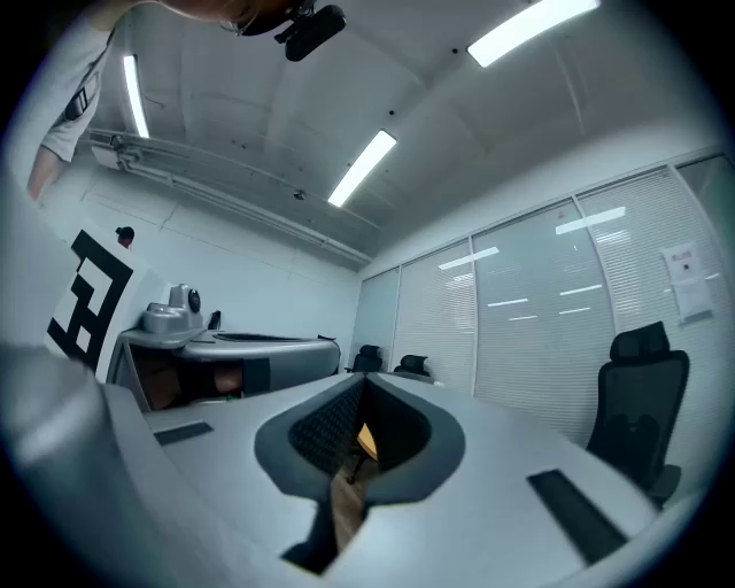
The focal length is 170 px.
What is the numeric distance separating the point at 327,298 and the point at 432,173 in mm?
2661

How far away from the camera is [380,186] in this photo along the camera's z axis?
260.4 centimetres

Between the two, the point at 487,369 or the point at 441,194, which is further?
the point at 441,194

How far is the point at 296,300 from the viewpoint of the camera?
280.6cm

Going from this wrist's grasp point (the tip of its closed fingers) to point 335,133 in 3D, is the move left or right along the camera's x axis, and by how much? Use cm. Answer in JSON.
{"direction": "left", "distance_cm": 43.9}

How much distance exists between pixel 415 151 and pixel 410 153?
72 millimetres

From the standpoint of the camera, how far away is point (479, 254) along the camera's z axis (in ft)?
4.91

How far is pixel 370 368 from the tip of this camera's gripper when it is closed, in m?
2.22

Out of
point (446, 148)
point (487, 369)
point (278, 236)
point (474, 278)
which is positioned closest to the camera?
point (487, 369)

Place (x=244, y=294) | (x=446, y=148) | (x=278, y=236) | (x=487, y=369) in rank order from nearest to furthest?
(x=487, y=369) < (x=446, y=148) < (x=244, y=294) < (x=278, y=236)

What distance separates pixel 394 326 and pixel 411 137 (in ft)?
8.12

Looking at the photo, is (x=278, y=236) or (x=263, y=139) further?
(x=278, y=236)

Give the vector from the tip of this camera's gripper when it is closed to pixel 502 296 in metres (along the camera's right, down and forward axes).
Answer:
(1.103, 0.019, 1.105)

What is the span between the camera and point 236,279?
93.65 inches

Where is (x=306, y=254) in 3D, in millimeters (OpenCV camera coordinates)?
(-1159, -627, 3076)

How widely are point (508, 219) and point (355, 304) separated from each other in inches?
106.67

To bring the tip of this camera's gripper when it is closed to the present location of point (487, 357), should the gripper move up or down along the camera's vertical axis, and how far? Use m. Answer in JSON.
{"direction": "down", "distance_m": 0.502}

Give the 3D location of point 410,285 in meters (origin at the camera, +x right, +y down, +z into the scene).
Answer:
(0.541, -0.036, 2.189)

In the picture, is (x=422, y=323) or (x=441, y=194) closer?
(x=422, y=323)

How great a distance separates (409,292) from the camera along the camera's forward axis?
2174 mm

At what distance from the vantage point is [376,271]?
298.3 cm

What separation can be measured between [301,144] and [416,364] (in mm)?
3271

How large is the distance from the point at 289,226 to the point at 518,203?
2.96m

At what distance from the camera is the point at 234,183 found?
8.241ft

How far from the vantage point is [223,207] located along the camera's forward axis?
6.854 ft

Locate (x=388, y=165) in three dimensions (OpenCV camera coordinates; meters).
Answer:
(0.298, -1.805, 2.239)

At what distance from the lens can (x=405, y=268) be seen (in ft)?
7.80
